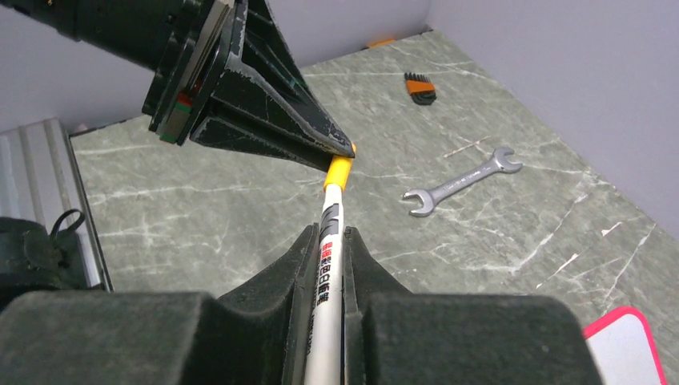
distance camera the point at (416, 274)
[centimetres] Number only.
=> 44.1
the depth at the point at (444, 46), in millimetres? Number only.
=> 716
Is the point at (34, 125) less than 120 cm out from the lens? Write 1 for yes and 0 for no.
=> 1
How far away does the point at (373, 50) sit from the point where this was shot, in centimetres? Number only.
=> 68.0
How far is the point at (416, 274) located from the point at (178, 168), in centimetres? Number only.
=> 35.4
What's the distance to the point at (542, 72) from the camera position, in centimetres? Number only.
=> 59.5
